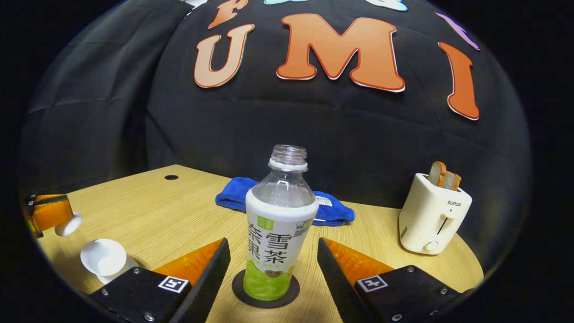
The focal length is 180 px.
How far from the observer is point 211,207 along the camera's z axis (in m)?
0.359

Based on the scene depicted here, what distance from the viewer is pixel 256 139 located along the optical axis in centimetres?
49.7

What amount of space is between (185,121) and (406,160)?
2.469 feet

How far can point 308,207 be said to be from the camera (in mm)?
109

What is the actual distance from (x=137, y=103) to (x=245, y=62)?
0.663 meters

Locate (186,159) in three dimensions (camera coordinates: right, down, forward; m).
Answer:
(-0.413, -0.015, 0.629)

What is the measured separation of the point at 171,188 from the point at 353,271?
0.525 meters

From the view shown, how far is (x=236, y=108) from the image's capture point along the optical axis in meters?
0.493

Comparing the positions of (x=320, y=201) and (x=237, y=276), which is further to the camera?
(x=320, y=201)

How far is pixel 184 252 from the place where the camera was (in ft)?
0.627

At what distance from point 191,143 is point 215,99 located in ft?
0.718

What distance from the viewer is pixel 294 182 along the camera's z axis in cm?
11.5

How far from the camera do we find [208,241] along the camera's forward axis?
233 mm

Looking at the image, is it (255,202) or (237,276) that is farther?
(237,276)

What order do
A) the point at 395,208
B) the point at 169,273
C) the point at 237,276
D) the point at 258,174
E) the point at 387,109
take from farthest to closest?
the point at 258,174 > the point at 395,208 > the point at 387,109 > the point at 237,276 > the point at 169,273

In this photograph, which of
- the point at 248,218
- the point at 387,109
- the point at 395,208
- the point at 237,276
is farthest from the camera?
the point at 395,208

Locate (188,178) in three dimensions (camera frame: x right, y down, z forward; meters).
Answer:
(-0.346, 0.065, 0.543)

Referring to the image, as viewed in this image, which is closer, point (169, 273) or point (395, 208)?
point (169, 273)

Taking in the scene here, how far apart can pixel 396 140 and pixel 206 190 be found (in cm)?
53.1

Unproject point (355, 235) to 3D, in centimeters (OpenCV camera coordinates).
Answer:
(14.0, 16.4, 29.8)

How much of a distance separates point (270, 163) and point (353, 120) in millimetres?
337

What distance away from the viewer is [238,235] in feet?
0.879

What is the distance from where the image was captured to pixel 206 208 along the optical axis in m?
0.350
